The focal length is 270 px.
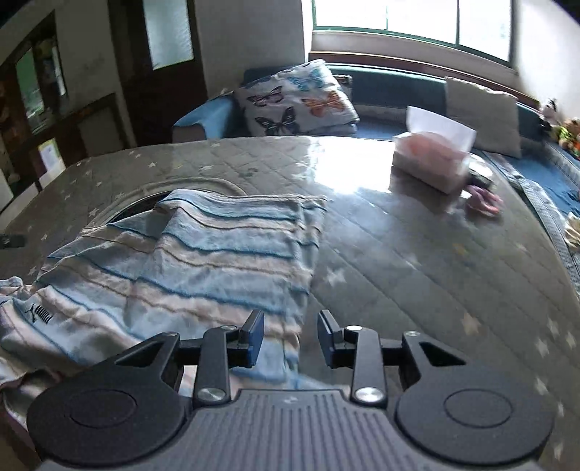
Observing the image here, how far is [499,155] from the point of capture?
1.28 m

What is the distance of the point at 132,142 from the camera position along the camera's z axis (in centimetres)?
214.8

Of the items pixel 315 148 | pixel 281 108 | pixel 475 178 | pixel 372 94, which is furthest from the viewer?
pixel 372 94

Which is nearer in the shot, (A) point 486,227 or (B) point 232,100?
(A) point 486,227

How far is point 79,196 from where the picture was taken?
0.46m

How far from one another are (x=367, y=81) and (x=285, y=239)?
1.65 m

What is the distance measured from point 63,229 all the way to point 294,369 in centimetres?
48.0

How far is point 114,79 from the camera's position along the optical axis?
1679 mm

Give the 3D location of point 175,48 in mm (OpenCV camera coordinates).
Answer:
(-1038, -1840, 1755)

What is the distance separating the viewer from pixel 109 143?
2.13m

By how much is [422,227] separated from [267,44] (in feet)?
6.10

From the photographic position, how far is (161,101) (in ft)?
6.43

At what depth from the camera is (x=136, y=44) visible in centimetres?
162.0

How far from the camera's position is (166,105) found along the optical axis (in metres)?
1.98

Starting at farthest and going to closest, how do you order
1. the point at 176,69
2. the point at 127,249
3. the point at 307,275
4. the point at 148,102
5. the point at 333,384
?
1. the point at 148,102
2. the point at 176,69
3. the point at 127,249
4. the point at 307,275
5. the point at 333,384

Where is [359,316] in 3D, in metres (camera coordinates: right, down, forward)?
(0.062, 0.057, 0.230)

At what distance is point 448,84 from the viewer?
126.8cm

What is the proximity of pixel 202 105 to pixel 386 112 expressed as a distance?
3.786ft

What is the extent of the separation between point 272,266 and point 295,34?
6.198 feet

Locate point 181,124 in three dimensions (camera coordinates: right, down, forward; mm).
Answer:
(-545, -639, 1167)

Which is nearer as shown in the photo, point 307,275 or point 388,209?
point 307,275

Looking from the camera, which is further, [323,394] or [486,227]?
[486,227]

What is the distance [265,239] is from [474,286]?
24.1cm
